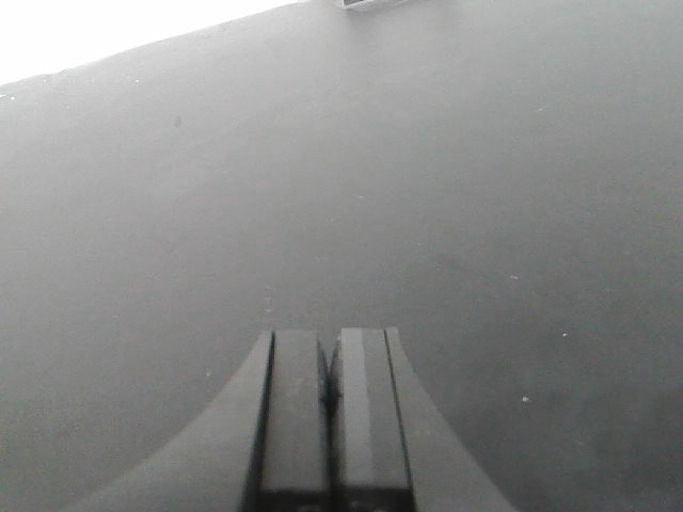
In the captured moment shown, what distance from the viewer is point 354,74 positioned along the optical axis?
530 mm

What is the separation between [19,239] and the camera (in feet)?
1.379

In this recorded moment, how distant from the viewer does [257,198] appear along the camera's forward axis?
386 millimetres

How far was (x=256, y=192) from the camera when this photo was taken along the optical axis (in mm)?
393

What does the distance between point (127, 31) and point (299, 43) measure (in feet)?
0.990

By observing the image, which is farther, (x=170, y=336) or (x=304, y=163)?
(x=304, y=163)

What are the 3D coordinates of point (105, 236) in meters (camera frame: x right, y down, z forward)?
(-0.166, 0.003, 0.393)

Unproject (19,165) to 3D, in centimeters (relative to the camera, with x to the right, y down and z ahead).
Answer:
(-31.2, -6.7, 53.6)

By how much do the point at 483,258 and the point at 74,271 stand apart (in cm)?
27.3

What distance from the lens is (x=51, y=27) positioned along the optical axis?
75.9 cm

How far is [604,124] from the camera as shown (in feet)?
1.180

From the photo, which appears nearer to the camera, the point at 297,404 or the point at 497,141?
the point at 297,404

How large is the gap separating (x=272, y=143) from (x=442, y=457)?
15.57 inches

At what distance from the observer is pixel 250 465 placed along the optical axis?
0.072m

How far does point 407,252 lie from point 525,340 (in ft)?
0.283

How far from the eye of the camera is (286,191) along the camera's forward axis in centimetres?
38.5

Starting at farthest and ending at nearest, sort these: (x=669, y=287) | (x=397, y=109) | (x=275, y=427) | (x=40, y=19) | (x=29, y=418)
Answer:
(x=40, y=19), (x=397, y=109), (x=29, y=418), (x=669, y=287), (x=275, y=427)

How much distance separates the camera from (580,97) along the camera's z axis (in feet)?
1.299

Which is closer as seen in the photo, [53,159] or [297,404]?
[297,404]

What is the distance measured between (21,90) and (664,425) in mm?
817

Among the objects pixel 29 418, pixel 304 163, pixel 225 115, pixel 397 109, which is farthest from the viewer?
pixel 225 115

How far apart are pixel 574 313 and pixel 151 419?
206 millimetres

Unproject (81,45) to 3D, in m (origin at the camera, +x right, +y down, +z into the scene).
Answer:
(-0.364, -0.276, 0.782)
